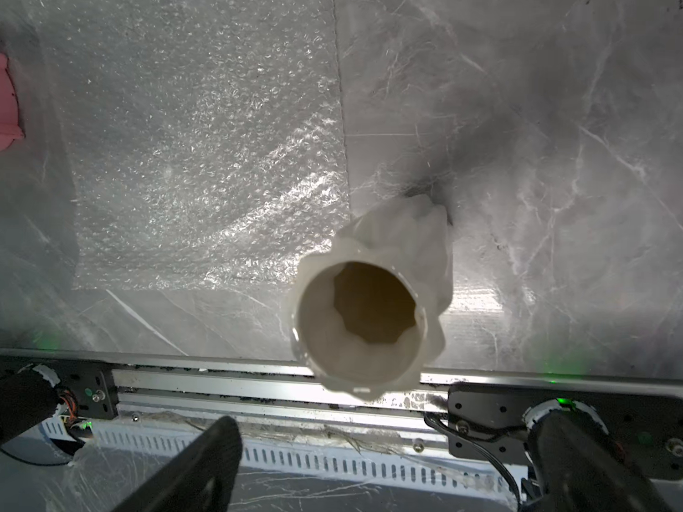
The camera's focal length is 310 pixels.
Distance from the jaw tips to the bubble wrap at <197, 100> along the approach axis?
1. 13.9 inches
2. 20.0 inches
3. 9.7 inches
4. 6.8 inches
3. 9.7 inches
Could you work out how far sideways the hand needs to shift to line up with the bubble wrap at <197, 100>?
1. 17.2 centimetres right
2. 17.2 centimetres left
2. 17.2 centimetres left
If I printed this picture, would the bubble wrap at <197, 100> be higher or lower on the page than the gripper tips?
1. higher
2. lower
1. higher
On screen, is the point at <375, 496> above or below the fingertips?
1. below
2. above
1. below
